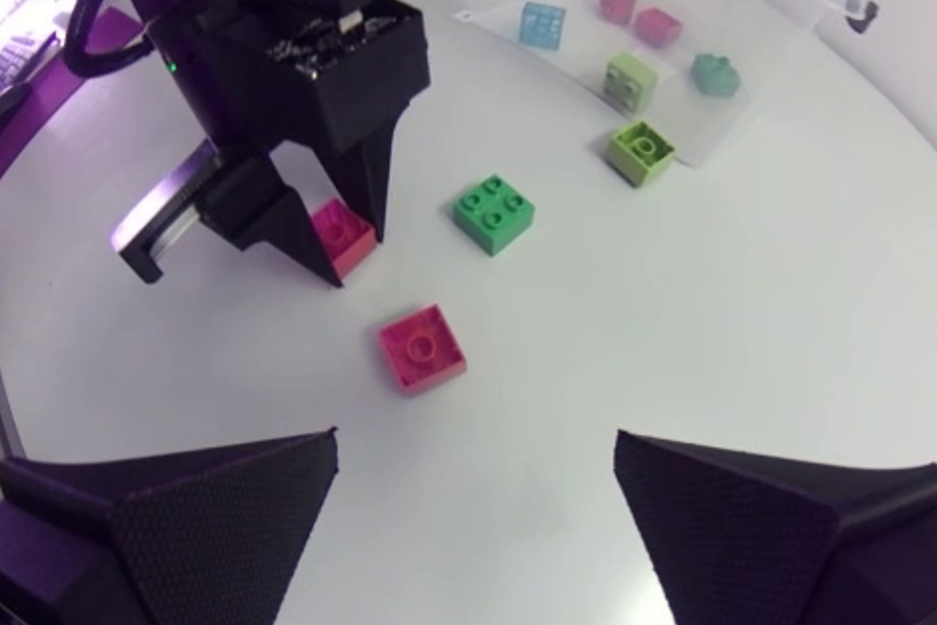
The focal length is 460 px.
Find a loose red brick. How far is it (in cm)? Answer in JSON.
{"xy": [420, 348], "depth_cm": 21.3}
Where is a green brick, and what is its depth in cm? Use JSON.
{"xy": [494, 210], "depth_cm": 23.5}
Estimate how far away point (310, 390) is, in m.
0.220
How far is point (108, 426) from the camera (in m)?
0.207
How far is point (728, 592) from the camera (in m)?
0.056
